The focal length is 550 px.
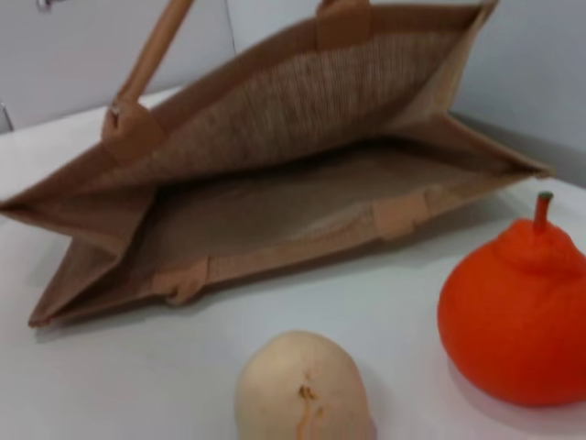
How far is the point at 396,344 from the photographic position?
31.1cm

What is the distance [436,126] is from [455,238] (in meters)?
0.081

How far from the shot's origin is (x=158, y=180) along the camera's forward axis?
43.2cm

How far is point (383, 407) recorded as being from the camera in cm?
27.3

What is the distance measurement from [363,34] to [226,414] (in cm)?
26.3

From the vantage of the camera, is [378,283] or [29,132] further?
[29,132]

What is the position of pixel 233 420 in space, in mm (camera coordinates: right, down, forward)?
(-33, 100, 280)

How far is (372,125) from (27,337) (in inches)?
11.62

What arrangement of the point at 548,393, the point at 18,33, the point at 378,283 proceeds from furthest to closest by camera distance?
1. the point at 18,33
2. the point at 378,283
3. the point at 548,393

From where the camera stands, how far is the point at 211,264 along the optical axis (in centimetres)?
38.2

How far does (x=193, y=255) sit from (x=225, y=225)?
0.134 ft

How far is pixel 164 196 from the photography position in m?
0.481

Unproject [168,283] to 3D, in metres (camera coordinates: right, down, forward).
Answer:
(-0.087, 0.042, 0.371)

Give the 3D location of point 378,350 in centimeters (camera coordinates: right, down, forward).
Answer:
(4.4, 7.2, 30.9)

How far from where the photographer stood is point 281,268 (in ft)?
1.295

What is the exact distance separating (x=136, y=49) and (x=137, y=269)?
604 millimetres

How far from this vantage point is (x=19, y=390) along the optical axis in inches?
12.62

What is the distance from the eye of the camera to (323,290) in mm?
365

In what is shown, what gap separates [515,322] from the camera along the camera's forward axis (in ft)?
0.778

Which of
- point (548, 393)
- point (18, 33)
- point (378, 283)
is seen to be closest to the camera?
point (548, 393)

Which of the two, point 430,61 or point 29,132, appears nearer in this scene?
point 430,61

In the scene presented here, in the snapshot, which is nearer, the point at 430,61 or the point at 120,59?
the point at 430,61

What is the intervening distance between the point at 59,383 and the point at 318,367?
175 mm
